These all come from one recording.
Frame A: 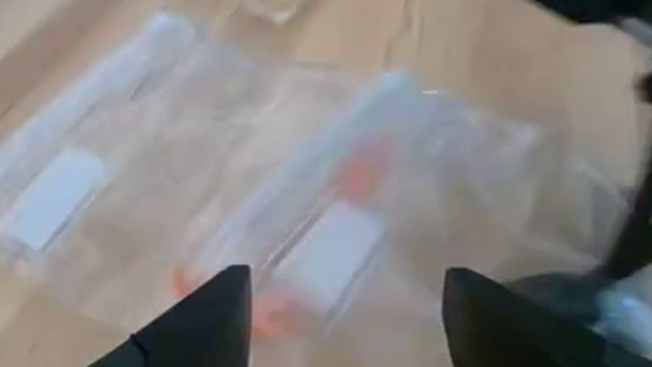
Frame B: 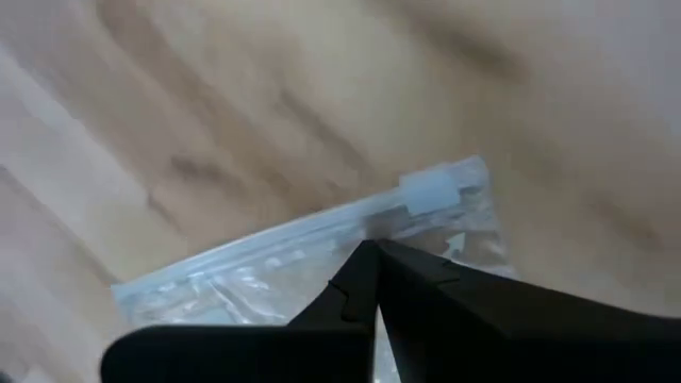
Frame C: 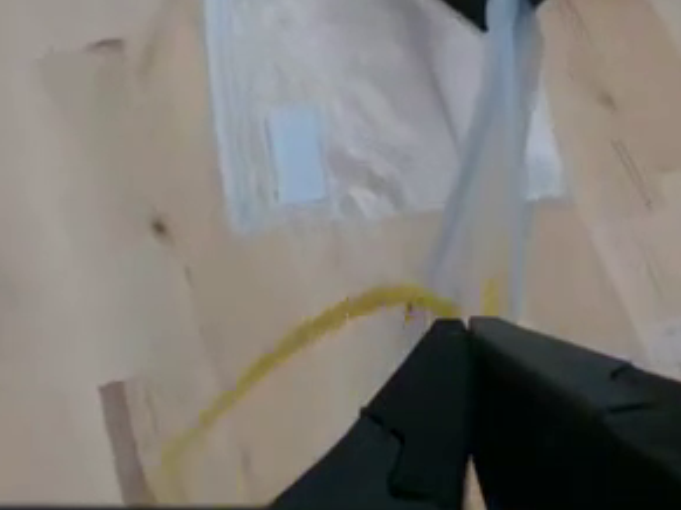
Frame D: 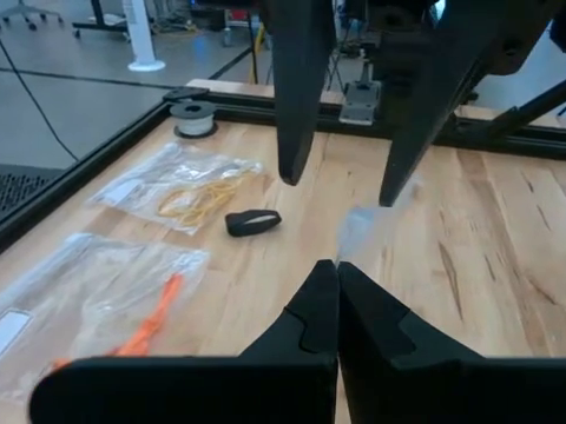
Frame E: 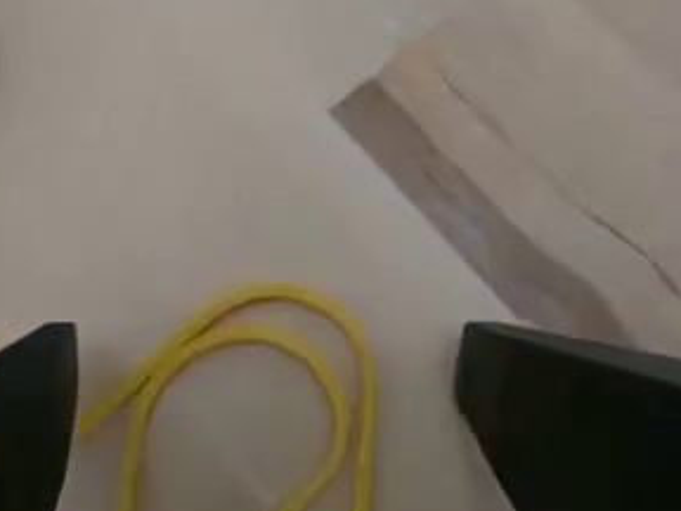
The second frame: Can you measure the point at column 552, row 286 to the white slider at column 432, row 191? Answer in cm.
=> ~4.2 centimetres.
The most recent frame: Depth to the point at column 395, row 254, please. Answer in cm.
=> ~11.9 centimetres.
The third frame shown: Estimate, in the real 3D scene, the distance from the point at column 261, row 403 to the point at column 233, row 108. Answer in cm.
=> ~13.3 centimetres.
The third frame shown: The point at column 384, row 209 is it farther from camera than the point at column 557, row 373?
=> Yes.
